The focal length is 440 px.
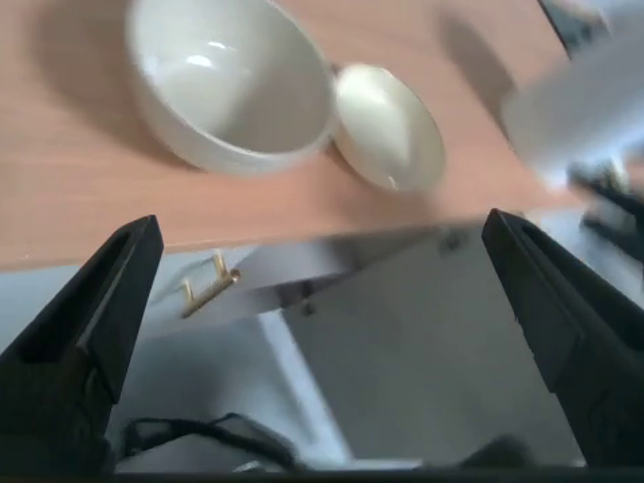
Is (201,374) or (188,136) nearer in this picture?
(188,136)

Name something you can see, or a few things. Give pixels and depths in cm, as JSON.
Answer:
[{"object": "shallow bowl", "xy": [392, 124], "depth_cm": 45.9}, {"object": "deeper bowl", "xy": [234, 81], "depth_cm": 33.5}]

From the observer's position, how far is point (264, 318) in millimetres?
1127

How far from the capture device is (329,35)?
46.5cm

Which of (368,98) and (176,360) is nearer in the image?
(368,98)

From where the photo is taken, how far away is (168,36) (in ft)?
0.919

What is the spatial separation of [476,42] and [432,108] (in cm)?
25.2

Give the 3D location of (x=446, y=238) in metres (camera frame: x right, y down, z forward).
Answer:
(0.190, -0.005, 0.691)

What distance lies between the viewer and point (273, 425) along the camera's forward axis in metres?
1.073

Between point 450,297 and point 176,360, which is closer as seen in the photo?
point 450,297

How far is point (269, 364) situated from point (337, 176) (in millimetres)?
833

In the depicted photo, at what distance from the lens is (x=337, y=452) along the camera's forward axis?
1.177m

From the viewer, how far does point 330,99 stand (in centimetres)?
30.4

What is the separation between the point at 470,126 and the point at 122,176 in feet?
1.489

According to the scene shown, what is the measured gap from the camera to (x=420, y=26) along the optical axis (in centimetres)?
62.0

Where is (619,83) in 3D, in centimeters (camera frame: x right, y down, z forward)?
(33.9, -18.0, 52.1)

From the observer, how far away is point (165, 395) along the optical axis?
936mm

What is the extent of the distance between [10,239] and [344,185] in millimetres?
245
